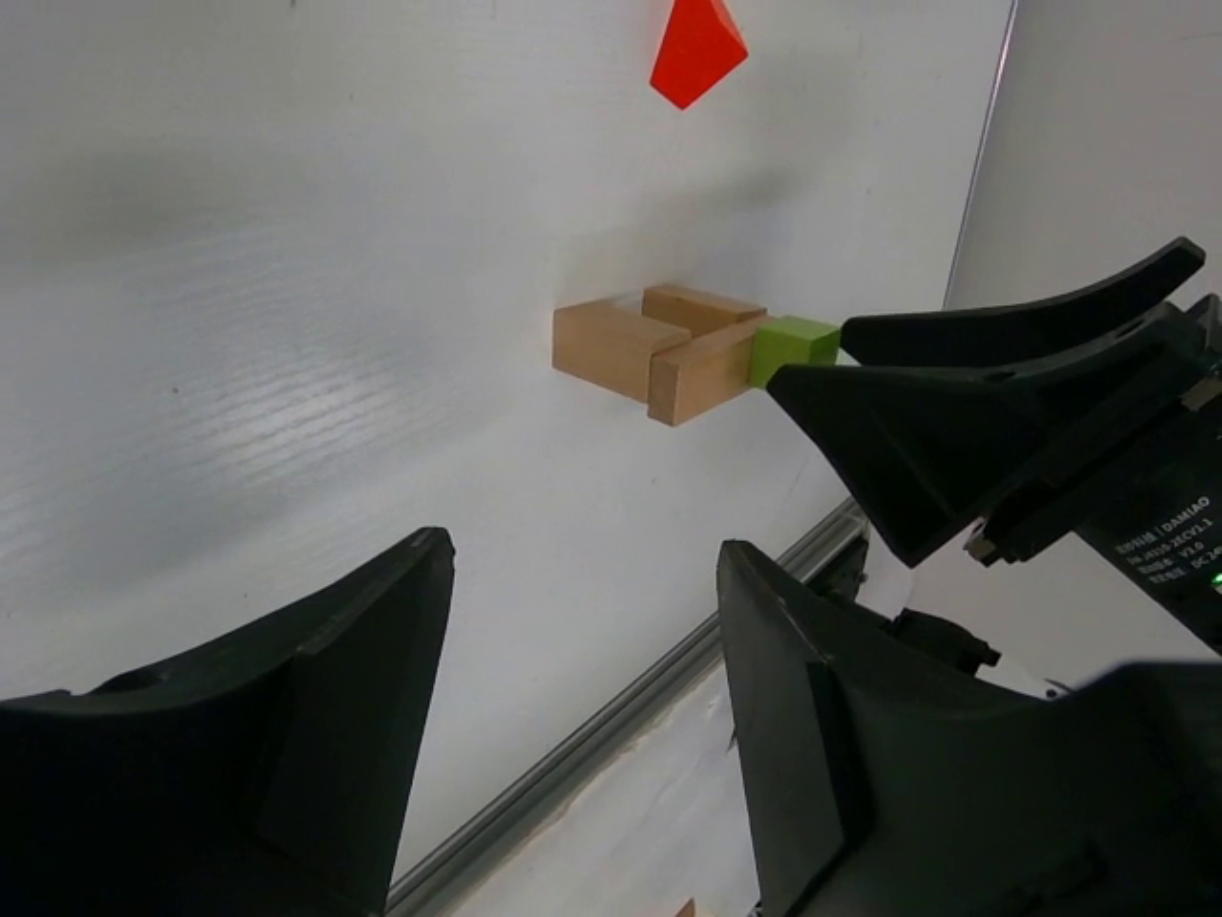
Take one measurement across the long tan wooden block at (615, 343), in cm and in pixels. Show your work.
Real size: about 3.1 cm
Opposite edges: (601, 385), (627, 312)
Apparent size = sqrt((627 - 601)^2 + (385 - 312)^2) = 77 px
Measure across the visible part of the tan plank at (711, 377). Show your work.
Real size: about 2.7 cm
Opposite edges: (695, 339), (722, 402)
Apparent size = sqrt((722 - 695)^2 + (402 - 339)^2) = 69 px
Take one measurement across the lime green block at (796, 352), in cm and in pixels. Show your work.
Real size: about 3.2 cm
Opposite edges: (753, 352), (837, 352)
Apparent size = 837 - 753 = 84 px
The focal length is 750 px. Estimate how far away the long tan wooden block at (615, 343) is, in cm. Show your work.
Distance from the camera = focal length * real size / apparent size = 750 * 3.1 / 77 = 30.2 cm
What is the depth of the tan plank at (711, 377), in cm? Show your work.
Distance from the camera = focal length * real size / apparent size = 750 * 2.7 / 69 = 29.3 cm
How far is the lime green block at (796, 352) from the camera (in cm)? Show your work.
Distance from the camera = focal length * real size / apparent size = 750 * 3.2 / 84 = 28.6 cm
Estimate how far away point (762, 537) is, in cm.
52.6
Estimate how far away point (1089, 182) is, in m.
0.619
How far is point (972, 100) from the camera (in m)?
0.546
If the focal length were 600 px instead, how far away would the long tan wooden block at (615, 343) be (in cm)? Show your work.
Distance from the camera = focal length * real size / apparent size = 600 * 3.1 / 77 = 24.2 cm
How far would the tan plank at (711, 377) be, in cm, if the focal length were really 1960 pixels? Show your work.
Distance from the camera = focal length * real size / apparent size = 1960 * 2.7 / 69 = 76.7 cm
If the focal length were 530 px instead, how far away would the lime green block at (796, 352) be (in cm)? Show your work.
Distance from the camera = focal length * real size / apparent size = 530 * 3.2 / 84 = 20.2 cm
